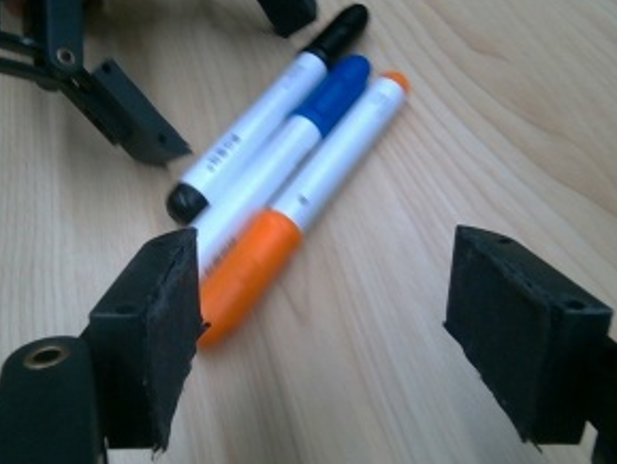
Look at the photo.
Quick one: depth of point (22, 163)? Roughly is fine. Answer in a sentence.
The distance from the camera to point (22, 163) is 7 in.
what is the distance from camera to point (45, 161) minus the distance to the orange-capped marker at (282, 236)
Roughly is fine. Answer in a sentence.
The distance from the camera to point (45, 161) exceeds that to the orange-capped marker at (282, 236) by 1 in.
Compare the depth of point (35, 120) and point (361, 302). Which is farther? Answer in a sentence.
For point (35, 120) versus point (361, 302), the deeper object is point (35, 120).
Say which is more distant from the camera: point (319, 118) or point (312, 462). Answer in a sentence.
Comparing how far point (319, 118) and point (312, 462) are from the camera, the farther is point (319, 118).
